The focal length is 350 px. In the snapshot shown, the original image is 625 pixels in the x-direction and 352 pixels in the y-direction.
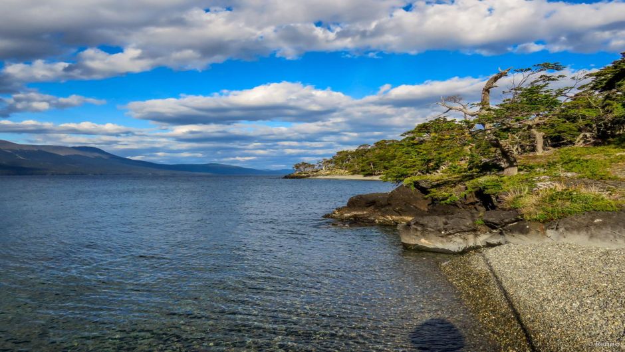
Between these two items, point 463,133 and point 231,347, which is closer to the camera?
point 231,347

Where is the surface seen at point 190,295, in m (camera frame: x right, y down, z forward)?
(-5.74, 5.60, 16.58)

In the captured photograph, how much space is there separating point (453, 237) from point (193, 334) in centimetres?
1788

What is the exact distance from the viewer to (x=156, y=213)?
51.1 m

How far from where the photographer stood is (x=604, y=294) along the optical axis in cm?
1231

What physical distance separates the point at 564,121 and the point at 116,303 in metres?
47.6

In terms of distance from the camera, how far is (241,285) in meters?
18.1

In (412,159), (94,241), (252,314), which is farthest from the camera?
(412,159)

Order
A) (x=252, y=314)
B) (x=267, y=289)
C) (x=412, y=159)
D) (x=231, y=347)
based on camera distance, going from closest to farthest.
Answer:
(x=231, y=347) < (x=252, y=314) < (x=267, y=289) < (x=412, y=159)

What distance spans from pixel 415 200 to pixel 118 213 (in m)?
41.1

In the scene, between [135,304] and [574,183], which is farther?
[574,183]

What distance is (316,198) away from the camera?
2911 inches

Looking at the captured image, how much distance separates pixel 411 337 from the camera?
1203cm

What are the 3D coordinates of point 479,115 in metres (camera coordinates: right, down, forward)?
(14.88, -5.38, 31.36)

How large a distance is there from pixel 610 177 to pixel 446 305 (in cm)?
1973

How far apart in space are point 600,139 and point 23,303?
60637mm

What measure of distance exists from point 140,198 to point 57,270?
204 ft

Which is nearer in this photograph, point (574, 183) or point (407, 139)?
point (574, 183)

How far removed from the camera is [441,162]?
4412 cm

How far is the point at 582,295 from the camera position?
1247cm

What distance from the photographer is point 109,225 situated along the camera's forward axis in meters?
38.7

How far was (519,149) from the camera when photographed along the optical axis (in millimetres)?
48219

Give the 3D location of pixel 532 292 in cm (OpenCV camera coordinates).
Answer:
(864, 457, 1385)
